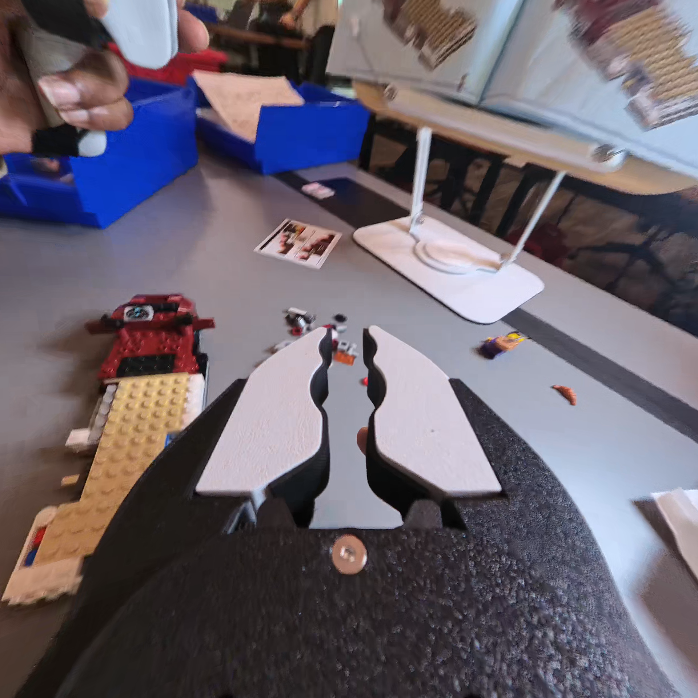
Query: Is the white stand @ column 453, row 272 or is pixel column 274, row 201 the farther one from the camera? Use a full sentence.
Result: Of the white stand @ column 453, row 272 and pixel column 274, row 201, the one with the larger depth is pixel column 274, row 201.
Query: How far is pixel column 279, row 164 from where the picture was taken? Use a full sentence.
Result: In this image, the depth of pixel column 279, row 164 is roughly 52.5 centimetres.
Query: the depth at pixel column 178, row 187? Use a full sentence.
Result: The camera sees pixel column 178, row 187 at a depth of 43.9 centimetres.
Query: Out of pixel column 253, row 55 and pixel column 44, row 118, which one is the farther away? Use a full sentence.
Result: Between pixel column 253, row 55 and pixel column 44, row 118, the one lying at greater depth is pixel column 253, row 55.
Query: What depth does the camera see pixel column 123, row 295 at? Use a full sentence.
Result: The range from the camera to pixel column 123, row 295 is 26.9 centimetres.
Query: distance camera pixel column 5, row 75
Use a full sentence.
Result: The camera is separated from pixel column 5, row 75 by 15.8 centimetres.
Query: Quick check: how far is pixel column 274, row 201 from the white stand @ column 453, row 272? Use a full sentence.
Result: In the real scene, pixel column 274, row 201 and the white stand @ column 453, row 272 are separated by 29.3 centimetres, point to point.
